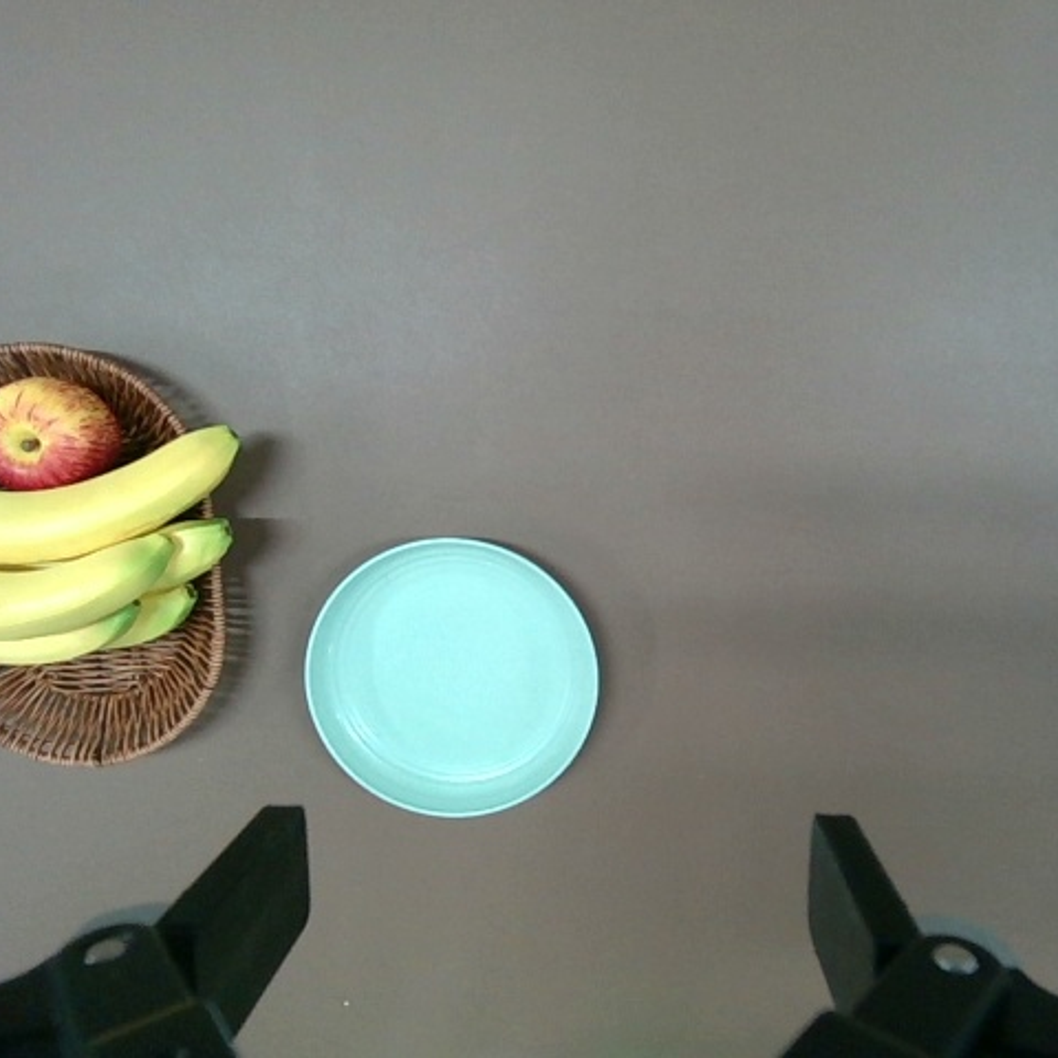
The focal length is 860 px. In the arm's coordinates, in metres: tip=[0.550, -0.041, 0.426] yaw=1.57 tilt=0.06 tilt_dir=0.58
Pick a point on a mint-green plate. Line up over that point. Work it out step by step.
Mint-green plate: pixel (455, 675)
Spot straight below the gripper: (581, 545)
Gap right in the picture ≈ -0.091 m
Gap up in the picture ≈ -0.089 m
Picture right, in the arm's axes = (cos(yaw), sin(yaw)) = (cos(1.57), sin(1.57)) = (0.001, 1.000)
Picture up, in the arm's axes = (-sin(yaw), cos(yaw)) = (-1.000, 0.001)
Move = gap right · picture right + gap up · picture up = -0.091 · (0.001, 1.000) + (-0.089) · (-1.000, 0.001) = (0.089, -0.091) m
Goal = tip + move = (0.550, -0.041) + (0.089, -0.091) = (0.639, -0.132) m
Length of the move = √(0.089² + (-0.091)²) = 0.127 m
Lined up before the move (within 0.02 m)? 0.127 ≥ 0.02, so no
